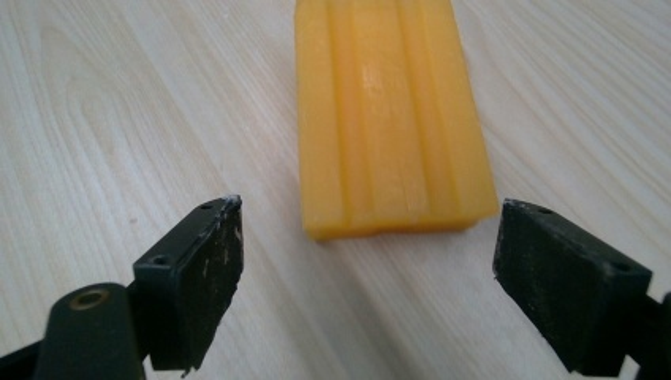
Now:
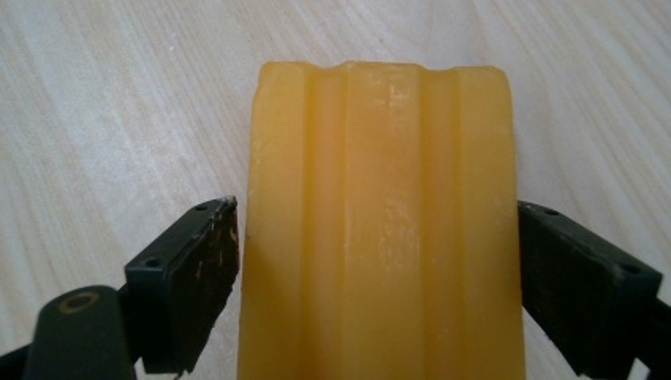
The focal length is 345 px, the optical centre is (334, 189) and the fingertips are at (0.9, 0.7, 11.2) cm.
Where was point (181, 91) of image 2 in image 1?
[236, 43]
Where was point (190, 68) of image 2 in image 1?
[240, 27]
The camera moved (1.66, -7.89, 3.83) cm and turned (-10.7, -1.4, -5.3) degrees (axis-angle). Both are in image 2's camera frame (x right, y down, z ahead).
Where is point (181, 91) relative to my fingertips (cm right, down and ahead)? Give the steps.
In image 1: (236, 43)
Lens distortion: small
With the camera's turn undone = (236, 43) rotated by (10.7, 1.4, 5.3) degrees = (253, -49)
Disparity in y = -49 - 91 = -140 px
Pixels from centre = -49 - 189 = -238 px
Depth = (focal length × move down - pixels from centre × move ahead) / disparity = (345 × (-7.89) - (-238) × 3.83) / (-140) = (-2722.05 - (-911.54)) / (-140) = -1810.51 / (-140) = 12.9 cm
Right of the camera = (x - centre x) × depth / focal length = (181 - 334) × 12.9 / 345 = -5.7 cm
Down from the camera = (y - centre y) × depth / focal length = (91 - 189) × 12.9 / 345 = -3.7 cm
Offset = (right, down, depth) - fingertips = (-5.7, -3.7, 12.9) - (0.9, 0.7, 11.2) = (-6.6, -4.4, 1.7) cm
Would closing now pinch that exact spot? no
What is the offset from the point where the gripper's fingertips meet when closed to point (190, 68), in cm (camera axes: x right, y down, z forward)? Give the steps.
In image 1: (240, 27)
Lens distortion: small
With the camera's turn undone = (240, 27) rotated by (10.7, 1.4, 5.3) degrees = (259, -68)
Disparity in y = -68 - 68 = -136 px
Pixels from centre = -68 - 189 = -257 px
Depth = (focal length × move down - pixels from centre × move ahead) / disparity = (345 × (-7.89) - (-257) × 3.83) / (-136) = (-2722.05 - (-984.31)) / (-136) = -1737.74 / (-136) = 12.8 cm
Right of the camera = (x - centre x) × depth / focal length = (190 - 334) × 12.8 / 345 = -5.3 cm
Down from the camera = (y - centre y) × depth / focal length = (68 - 189) × 12.8 / 345 = -4.5 cm
Offset = (right, down, depth) - fingertips = (-5.3, -4.5, 12.8) - (0.9, 0.7, 11.2) = (-6.2, -5.2, 1.6) cm
Would closing now pinch that exact spot? no
